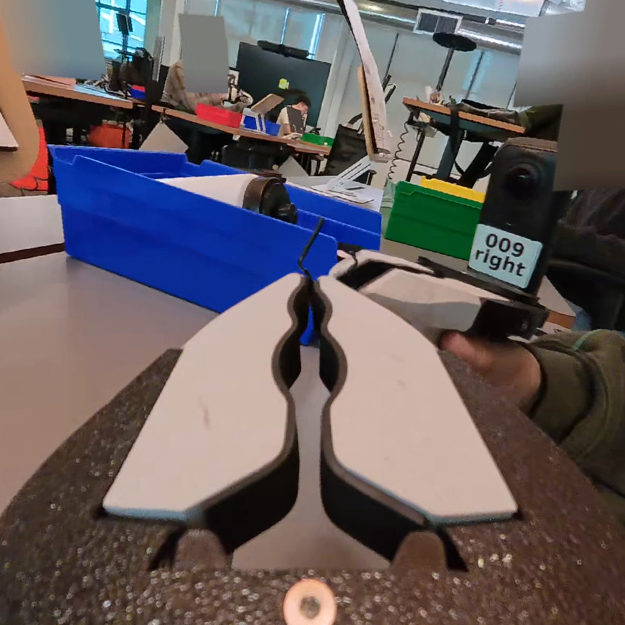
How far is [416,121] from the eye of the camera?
2980mm

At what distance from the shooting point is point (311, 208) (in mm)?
539

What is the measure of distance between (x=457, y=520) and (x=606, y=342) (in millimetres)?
271

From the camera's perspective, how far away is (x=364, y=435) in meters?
0.075

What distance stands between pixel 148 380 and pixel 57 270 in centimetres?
37.0

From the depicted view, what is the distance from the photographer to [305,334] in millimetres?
372

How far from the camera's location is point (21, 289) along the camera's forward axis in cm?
34.7

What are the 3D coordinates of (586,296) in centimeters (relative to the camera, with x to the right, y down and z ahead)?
(65.8, -3.6, 102.4)

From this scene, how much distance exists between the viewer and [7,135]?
311 mm

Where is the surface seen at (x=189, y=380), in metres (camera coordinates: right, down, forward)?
(-0.025, 0.014, 0.086)

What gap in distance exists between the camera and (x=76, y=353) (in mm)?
288

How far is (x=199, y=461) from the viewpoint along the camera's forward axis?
0.070m

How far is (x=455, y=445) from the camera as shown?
7.3cm

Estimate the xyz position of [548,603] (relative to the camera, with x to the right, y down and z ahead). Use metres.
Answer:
(0.029, 0.036, 0.052)
